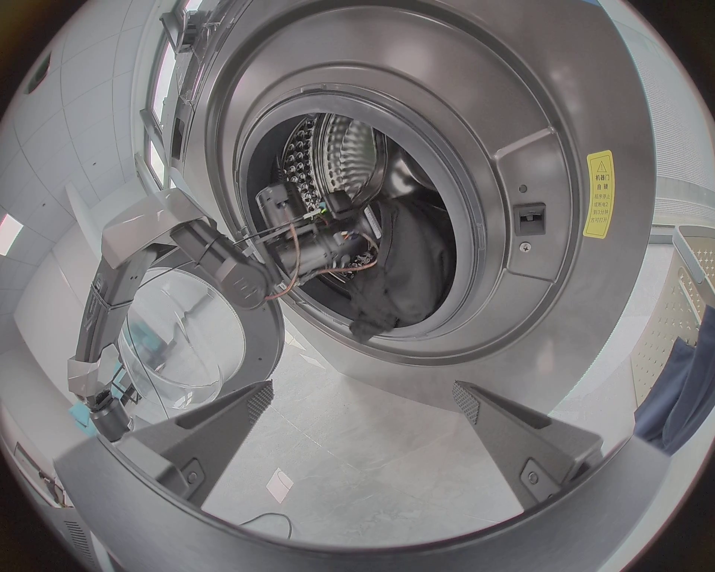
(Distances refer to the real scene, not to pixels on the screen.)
Between the point at column 250, row 321 and the point at column 219, row 323, the distance is 65 mm.
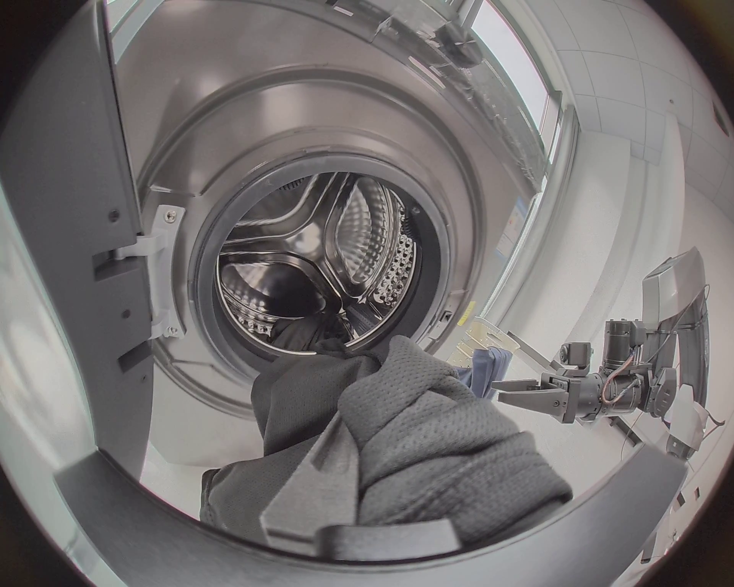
Between the point at column 366, row 123 and the point at column 191, row 355, the distance is 298 mm.
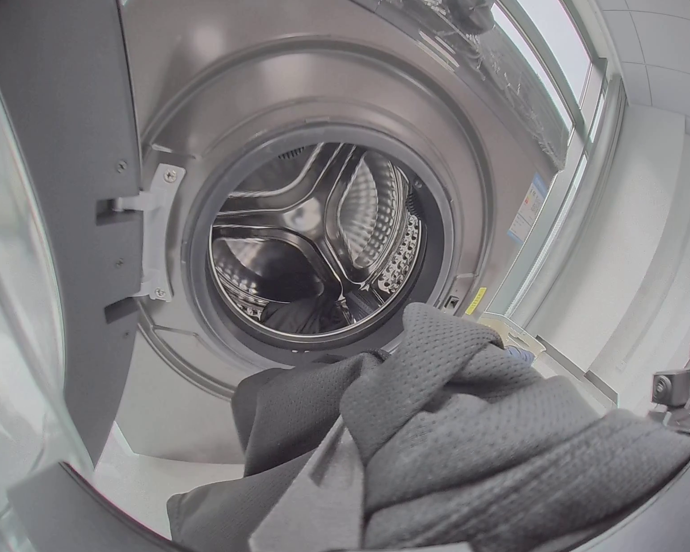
Between the point at column 375, row 214 and the point at column 515, row 332, the distance is 791 mm.
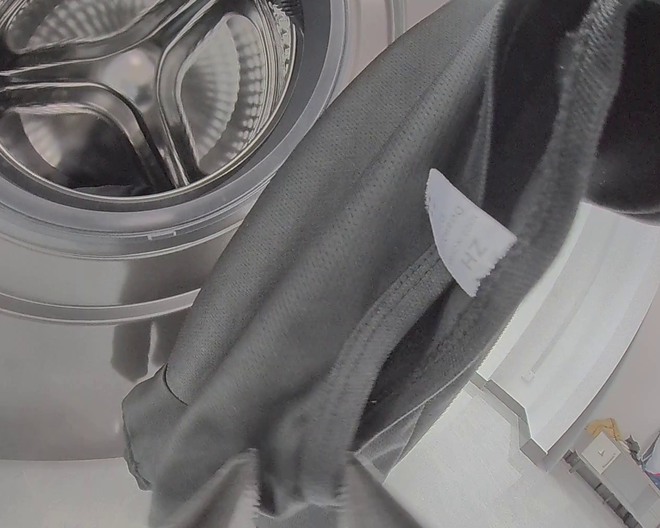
Between the point at column 56, row 305 and the point at column 222, row 69, the distance is 449 mm.
